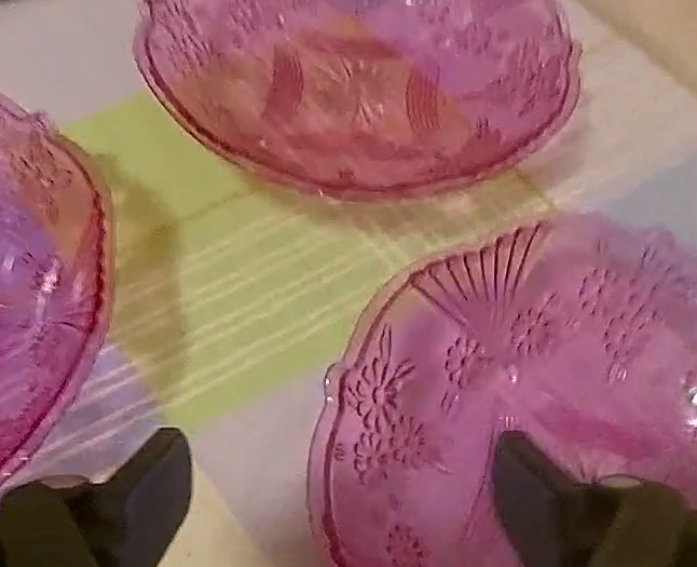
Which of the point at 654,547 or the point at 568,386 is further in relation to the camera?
the point at 568,386

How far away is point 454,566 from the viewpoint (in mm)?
236

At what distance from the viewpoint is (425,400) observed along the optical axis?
0.820 ft

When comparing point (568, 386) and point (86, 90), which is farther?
point (86, 90)

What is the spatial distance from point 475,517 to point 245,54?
0.224 meters

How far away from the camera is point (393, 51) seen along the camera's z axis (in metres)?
0.364

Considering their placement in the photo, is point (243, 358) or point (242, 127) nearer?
point (243, 358)

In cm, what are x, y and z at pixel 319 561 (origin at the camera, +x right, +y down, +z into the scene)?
(-0.9, 8.5, 23.6)

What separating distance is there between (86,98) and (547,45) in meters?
0.201

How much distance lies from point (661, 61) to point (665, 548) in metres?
0.363

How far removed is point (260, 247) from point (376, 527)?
4.72 inches

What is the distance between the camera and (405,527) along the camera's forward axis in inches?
9.28

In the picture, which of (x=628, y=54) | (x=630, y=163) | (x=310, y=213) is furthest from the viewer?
(x=628, y=54)

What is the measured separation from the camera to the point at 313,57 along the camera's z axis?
14.03 inches

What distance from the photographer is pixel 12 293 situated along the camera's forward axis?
26.2 cm

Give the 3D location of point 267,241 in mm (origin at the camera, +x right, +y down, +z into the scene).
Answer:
(-30, -16, 300)

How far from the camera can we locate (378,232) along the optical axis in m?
0.306

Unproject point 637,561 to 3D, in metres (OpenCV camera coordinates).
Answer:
(0.032, 0.031, 0.081)

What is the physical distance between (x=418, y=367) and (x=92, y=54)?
21.6cm

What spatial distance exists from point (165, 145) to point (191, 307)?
79 mm

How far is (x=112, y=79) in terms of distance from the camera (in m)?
0.341

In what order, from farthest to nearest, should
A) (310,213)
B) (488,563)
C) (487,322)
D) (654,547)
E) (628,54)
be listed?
(628,54) → (310,213) → (487,322) → (488,563) → (654,547)

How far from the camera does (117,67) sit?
34.5 centimetres
